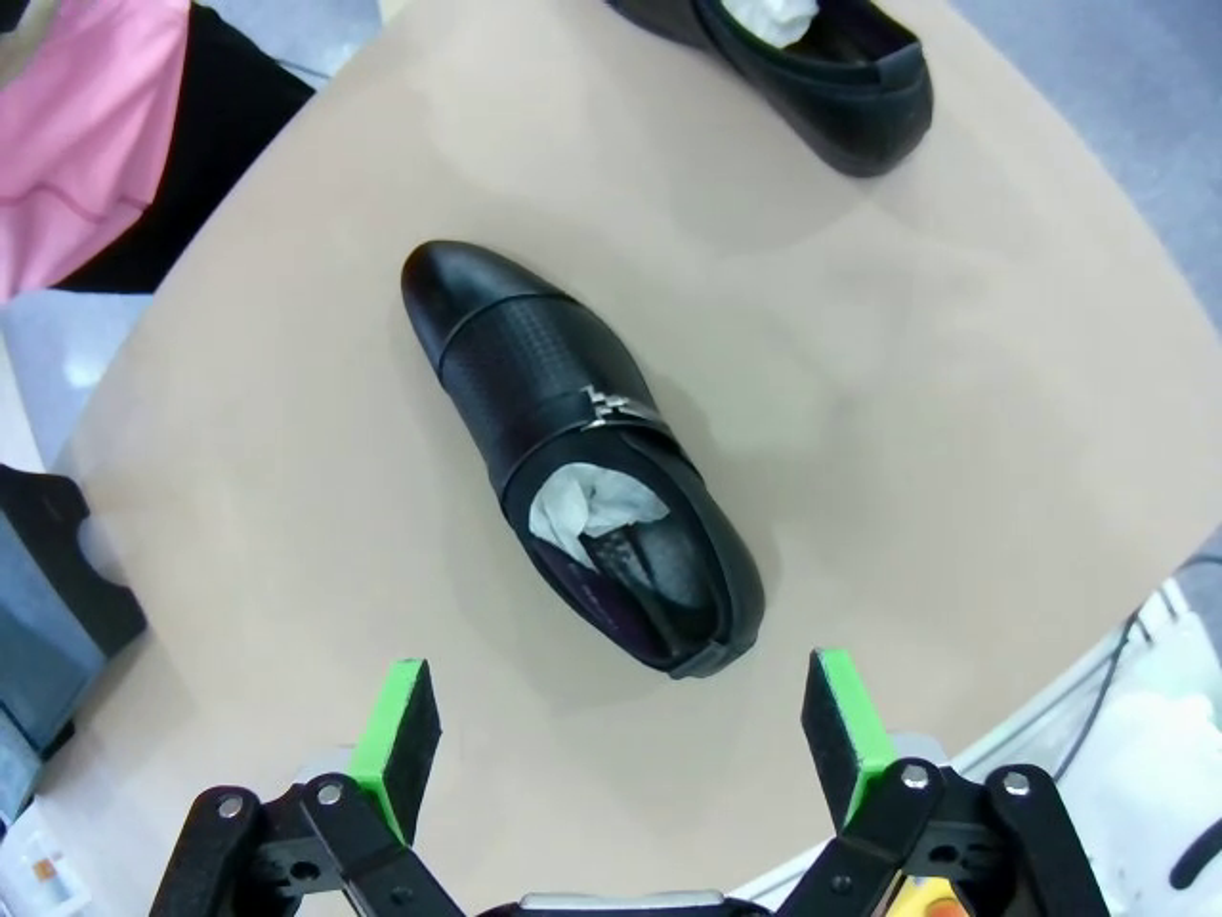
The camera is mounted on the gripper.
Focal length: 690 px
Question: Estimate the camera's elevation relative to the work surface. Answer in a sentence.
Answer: It's 36.7 centimeters up.

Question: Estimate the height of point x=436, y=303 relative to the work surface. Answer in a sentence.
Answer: It's 4.1 centimeters up.

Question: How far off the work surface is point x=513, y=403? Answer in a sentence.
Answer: It's 7.0 centimeters up.

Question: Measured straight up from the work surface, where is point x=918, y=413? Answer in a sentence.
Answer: Its height is 0.0 centimeters.

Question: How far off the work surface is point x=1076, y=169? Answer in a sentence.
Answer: Its height is 0.0 centimeters.

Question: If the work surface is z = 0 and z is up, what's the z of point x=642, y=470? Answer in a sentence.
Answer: It's 8.1 centimeters up.

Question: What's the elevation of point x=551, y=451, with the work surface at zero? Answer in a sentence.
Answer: Its height is 9.3 centimeters.

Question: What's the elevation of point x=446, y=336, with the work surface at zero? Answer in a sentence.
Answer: Its height is 4.5 centimeters.

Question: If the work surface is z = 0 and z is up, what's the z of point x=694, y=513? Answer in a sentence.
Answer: It's 7.3 centimeters up.

